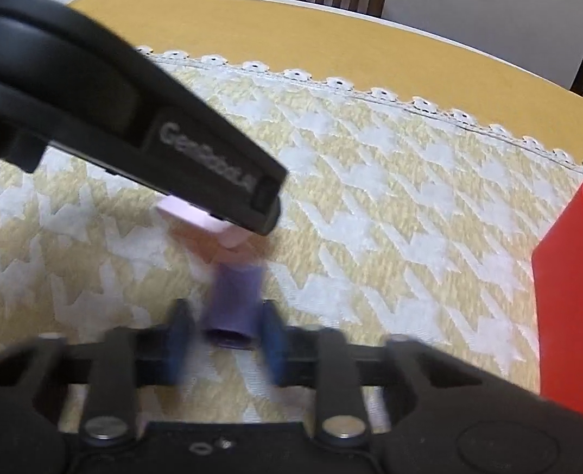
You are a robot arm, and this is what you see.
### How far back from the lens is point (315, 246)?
19.8 cm, roughly.

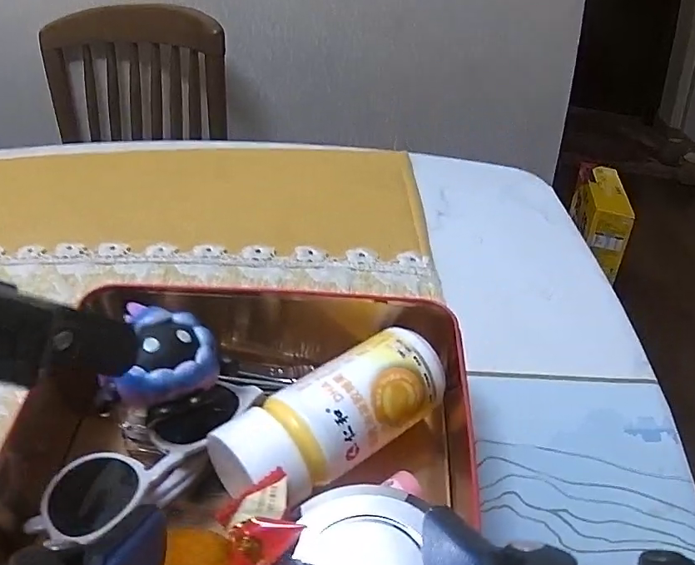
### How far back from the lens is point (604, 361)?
35.3 cm, roughly.

